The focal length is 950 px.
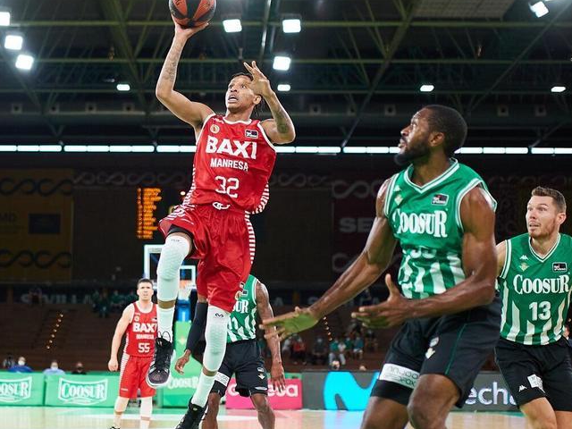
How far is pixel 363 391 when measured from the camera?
24.9 m

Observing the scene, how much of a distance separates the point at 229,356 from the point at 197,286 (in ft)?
7.30

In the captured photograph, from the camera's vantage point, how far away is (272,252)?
4121cm

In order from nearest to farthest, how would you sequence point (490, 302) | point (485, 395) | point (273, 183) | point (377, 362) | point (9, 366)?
point (490, 302) < point (485, 395) < point (9, 366) < point (377, 362) < point (273, 183)

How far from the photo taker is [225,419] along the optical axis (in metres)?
18.8

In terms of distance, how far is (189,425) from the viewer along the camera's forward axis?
24.4 feet

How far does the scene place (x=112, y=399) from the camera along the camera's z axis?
24457mm

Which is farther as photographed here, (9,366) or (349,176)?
(349,176)

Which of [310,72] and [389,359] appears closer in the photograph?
[389,359]

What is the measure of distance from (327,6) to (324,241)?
16.3 m

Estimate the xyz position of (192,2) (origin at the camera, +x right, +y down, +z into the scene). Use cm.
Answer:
(-78, -177, 788)

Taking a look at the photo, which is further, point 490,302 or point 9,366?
point 9,366

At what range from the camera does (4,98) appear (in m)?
36.0

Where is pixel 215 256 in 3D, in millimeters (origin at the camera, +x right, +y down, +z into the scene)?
(-582, 345, 7854)

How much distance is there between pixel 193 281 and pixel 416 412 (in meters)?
20.2

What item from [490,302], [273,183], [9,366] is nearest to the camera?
[490,302]

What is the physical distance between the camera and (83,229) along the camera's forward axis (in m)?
41.6

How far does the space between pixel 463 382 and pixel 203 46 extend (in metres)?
26.2

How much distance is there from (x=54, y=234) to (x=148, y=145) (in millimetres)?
5791

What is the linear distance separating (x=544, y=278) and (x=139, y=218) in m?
34.6

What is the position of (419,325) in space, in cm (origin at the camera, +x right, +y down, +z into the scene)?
(76, 64, 550)

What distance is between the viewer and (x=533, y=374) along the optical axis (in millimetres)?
7160

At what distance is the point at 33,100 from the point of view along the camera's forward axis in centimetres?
3366
